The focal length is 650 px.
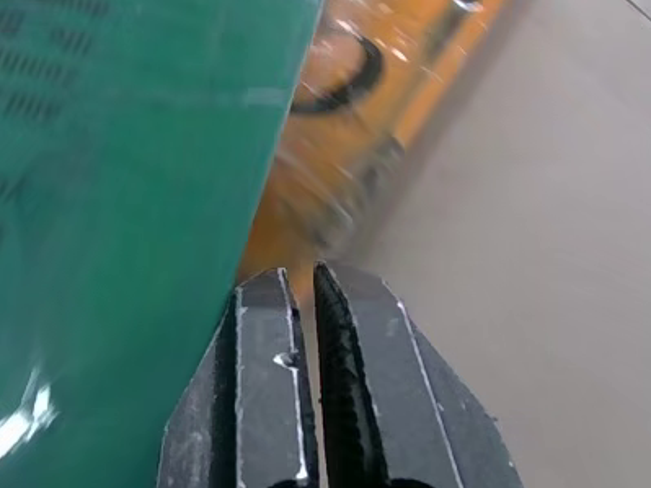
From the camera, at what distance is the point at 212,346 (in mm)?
75

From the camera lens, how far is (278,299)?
81 mm

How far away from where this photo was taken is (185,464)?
6.2cm

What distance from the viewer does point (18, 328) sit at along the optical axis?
87 millimetres

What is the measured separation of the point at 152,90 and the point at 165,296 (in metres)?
0.035

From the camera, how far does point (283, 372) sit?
7.0 centimetres

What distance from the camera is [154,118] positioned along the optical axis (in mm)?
102

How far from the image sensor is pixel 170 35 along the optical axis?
0.107 m

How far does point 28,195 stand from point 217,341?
0.043 metres

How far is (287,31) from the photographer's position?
0.364ft

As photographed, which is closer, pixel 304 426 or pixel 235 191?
pixel 304 426

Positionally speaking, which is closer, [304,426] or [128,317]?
[304,426]

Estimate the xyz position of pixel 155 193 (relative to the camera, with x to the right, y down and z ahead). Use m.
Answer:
(-0.026, -0.008, 0.098)

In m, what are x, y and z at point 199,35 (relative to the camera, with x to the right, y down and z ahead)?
(-0.022, -0.036, 0.108)

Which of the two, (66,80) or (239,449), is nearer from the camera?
(239,449)

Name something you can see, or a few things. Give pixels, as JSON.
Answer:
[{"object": "yellow-orange book", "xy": [442, 53]}]

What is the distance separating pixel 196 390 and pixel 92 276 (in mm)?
31
